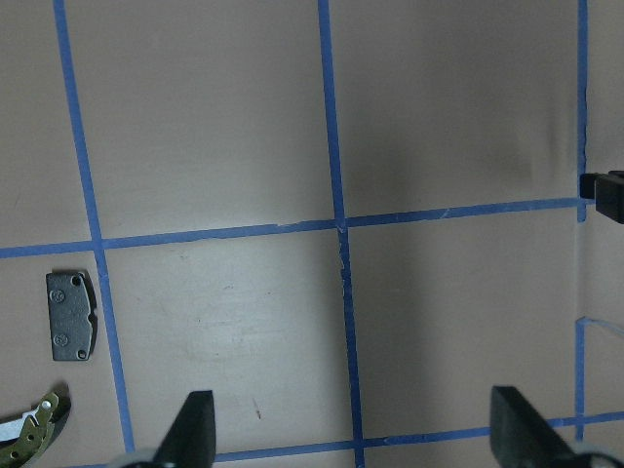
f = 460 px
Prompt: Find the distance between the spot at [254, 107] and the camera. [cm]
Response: approx. 43 cm

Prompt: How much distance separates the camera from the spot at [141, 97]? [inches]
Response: approx. 17 in

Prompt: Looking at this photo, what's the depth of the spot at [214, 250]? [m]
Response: approx. 0.45 m

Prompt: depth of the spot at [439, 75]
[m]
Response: approx. 0.43 m

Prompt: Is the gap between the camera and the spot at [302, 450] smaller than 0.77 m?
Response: yes

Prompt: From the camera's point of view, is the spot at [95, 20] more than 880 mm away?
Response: no

